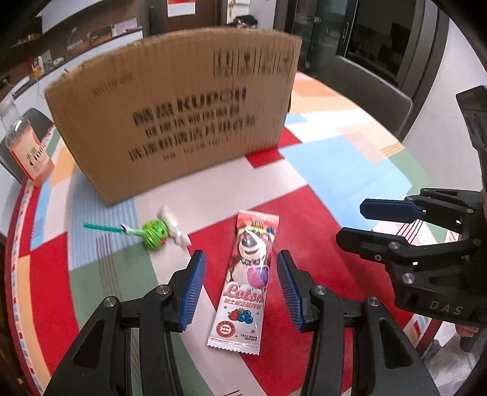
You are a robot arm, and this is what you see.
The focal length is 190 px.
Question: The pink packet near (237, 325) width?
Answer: Maybe 3.3 cm.

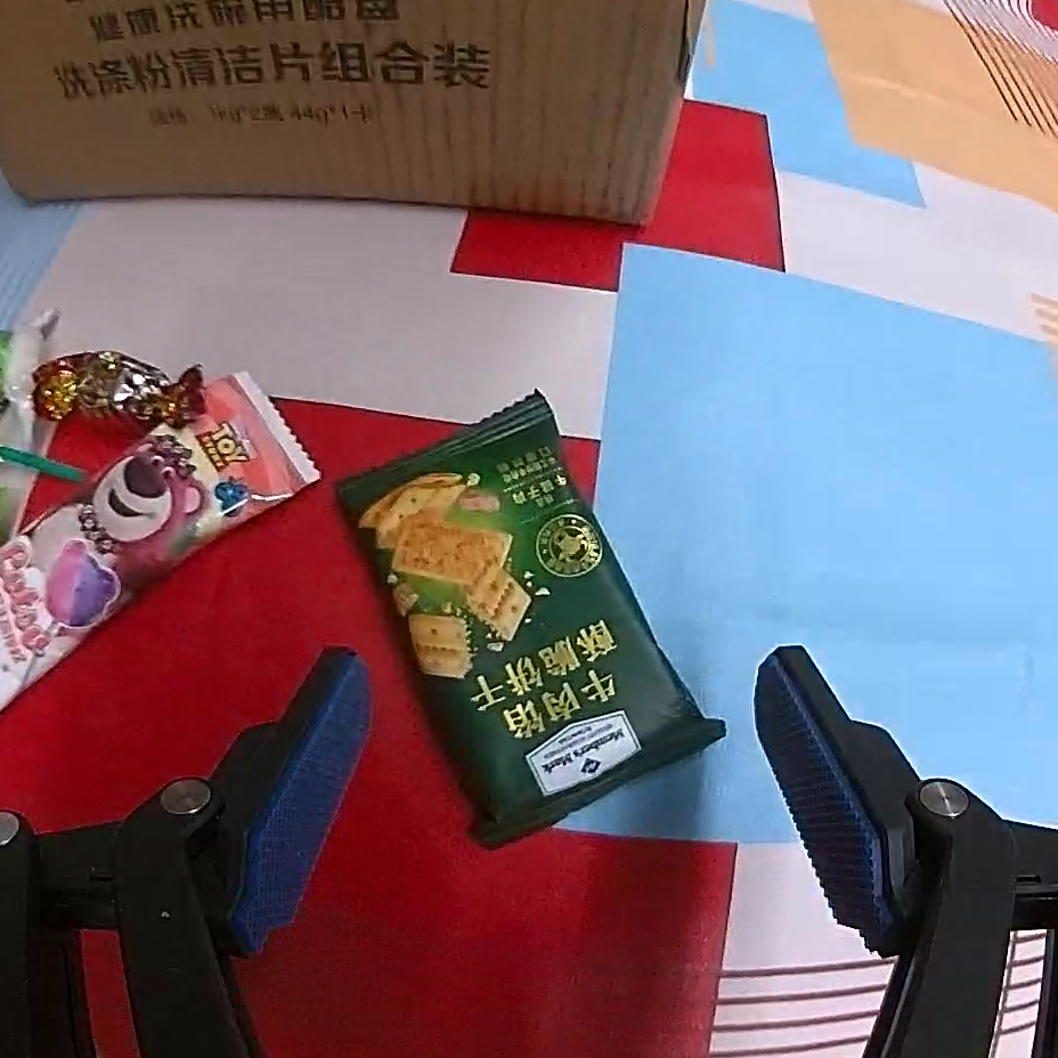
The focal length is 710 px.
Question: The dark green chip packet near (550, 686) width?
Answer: Maybe 4.5 cm.

